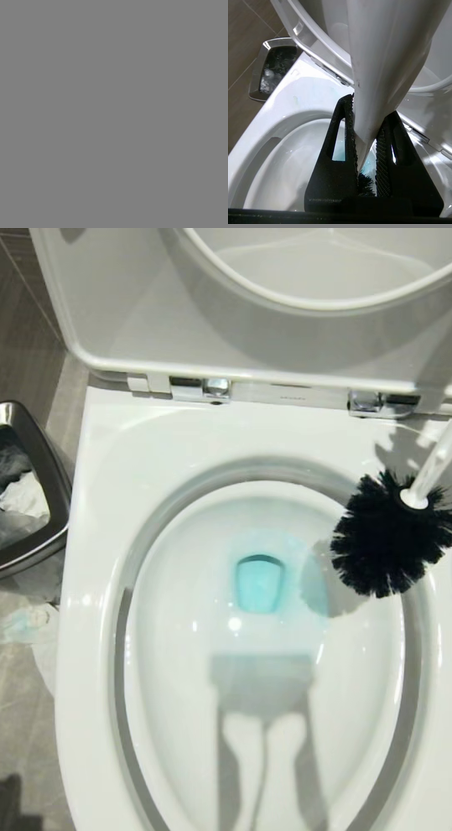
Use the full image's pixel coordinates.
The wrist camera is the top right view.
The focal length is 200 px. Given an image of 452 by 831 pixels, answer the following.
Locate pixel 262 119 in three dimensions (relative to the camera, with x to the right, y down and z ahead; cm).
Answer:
(-16.9, 1.7, 44.0)

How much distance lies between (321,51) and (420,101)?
187 mm

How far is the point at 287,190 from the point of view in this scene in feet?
1.66

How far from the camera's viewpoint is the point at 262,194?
480 millimetres

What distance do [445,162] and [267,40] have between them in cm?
64.1

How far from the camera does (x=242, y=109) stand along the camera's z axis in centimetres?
81.5

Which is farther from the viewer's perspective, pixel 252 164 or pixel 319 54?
pixel 252 164

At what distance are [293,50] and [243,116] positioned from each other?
36.9 cm

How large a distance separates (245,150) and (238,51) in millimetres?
387

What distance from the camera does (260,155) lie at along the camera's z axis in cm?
46.2

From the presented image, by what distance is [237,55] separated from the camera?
2.201ft

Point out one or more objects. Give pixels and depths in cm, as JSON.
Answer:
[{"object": "bowl", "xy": [268, 124], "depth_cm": 43.3}]

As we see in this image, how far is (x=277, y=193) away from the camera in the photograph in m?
0.49

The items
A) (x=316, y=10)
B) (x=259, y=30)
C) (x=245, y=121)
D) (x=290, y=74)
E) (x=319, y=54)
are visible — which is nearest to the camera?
(x=316, y=10)

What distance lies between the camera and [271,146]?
47.5cm

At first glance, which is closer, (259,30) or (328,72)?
(328,72)

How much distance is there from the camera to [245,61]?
2.300 ft

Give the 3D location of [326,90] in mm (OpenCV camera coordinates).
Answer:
(-27, -45, 406)
